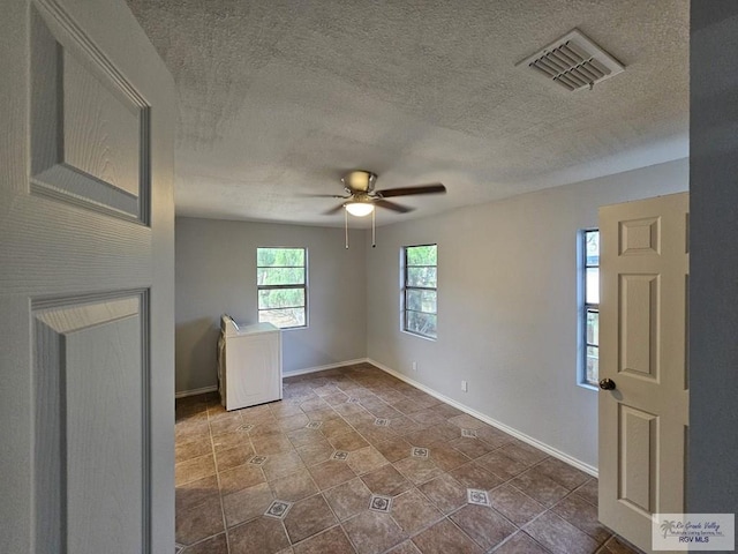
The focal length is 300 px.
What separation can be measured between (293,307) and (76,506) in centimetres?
433

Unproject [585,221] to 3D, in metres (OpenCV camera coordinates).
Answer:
(1.69, -0.44, 2.34)

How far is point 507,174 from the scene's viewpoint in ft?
7.27

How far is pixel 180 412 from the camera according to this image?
335cm

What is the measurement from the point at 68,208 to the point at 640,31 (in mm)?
1488

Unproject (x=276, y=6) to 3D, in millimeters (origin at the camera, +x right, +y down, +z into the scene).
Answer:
(-256, -745, 824)

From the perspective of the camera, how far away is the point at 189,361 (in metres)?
3.88

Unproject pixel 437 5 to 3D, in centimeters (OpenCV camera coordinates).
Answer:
(19, -74, 82)

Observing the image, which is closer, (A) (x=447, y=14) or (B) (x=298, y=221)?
(A) (x=447, y=14)

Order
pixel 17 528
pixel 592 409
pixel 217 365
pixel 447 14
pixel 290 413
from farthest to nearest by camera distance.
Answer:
pixel 217 365 > pixel 290 413 > pixel 592 409 > pixel 447 14 > pixel 17 528

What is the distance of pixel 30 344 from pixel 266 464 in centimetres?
256

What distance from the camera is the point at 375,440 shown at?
9.09 ft

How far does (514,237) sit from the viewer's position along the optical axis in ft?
9.27

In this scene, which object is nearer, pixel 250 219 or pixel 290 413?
pixel 290 413

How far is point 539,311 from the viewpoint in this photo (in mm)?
2650

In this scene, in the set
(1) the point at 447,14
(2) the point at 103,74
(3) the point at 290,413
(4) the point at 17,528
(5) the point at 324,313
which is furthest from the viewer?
(5) the point at 324,313

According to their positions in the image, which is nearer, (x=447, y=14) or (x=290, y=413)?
(x=447, y=14)

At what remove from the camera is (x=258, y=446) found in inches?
107

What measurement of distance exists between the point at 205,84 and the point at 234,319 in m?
3.56

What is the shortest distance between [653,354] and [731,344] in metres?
1.31

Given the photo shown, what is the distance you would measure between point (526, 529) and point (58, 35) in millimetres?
2700

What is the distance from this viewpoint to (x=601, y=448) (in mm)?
1811

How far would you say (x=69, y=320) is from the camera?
44 cm
